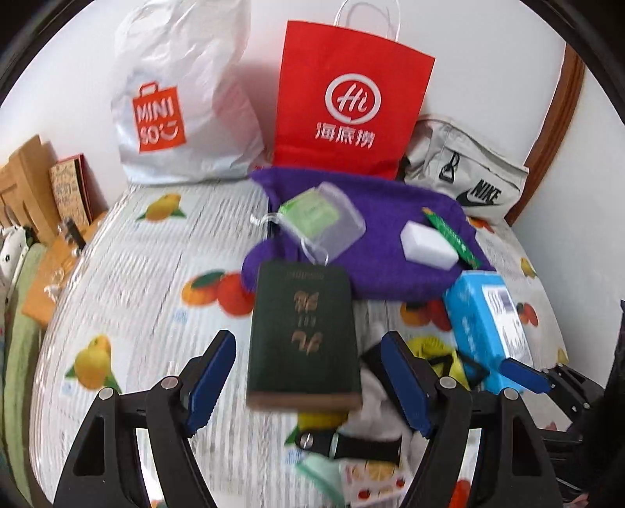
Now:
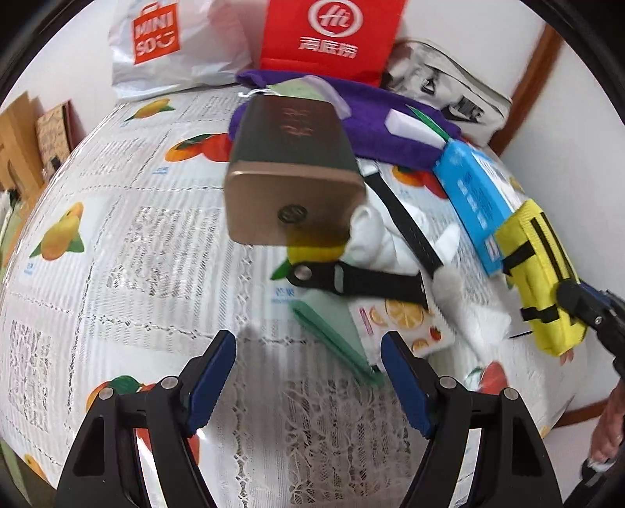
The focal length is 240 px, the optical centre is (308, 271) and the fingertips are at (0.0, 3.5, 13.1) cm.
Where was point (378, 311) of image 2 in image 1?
[358, 470]
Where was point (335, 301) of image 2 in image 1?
[329, 462]
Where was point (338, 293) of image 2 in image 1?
[331, 458]
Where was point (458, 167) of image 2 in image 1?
[465, 305]
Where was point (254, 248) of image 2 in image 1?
[270, 418]
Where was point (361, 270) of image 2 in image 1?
[352, 440]
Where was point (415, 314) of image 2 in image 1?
[387, 470]
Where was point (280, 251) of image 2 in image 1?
[291, 419]
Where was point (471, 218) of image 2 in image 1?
[468, 354]
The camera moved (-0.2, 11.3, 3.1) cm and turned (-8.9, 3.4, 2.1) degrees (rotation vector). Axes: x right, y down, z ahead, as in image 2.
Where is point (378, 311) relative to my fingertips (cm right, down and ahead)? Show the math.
Same point in image 1: (358, 470)
Lens distortion: too large to triangulate
Depth ≈ 14.2 cm
Right of the camera ≈ 4.3 cm
Down from the camera ≈ 2.5 cm
Offset = (right, down, depth) − fingertips = (4.3, 2.5, 14.2) − (0.0, 3.5, 13.1) = (4.3, -1.0, 1.1) cm
If I closed now, would that point be between the fingertips? maybe
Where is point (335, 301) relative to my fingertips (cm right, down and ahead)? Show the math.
Same point in image 1: (329, 462)
Lens distortion: too large to triangulate
Depth ≈ 14.2 cm
Right of the camera = (x − centre x) × depth ÷ focal length = (335 − 308) × 14.2 ÷ 240 = 1.6 cm
Down from the camera = (y − centre y) × depth ÷ focal length = (301 − 271) × 14.2 ÷ 240 = 1.8 cm
Offset = (right, down, depth) − fingertips = (1.6, 1.8, 14.2) − (0.0, 3.5, 13.1) = (1.6, -1.7, 1.1) cm
If I closed now, would that point be between the fingertips? no
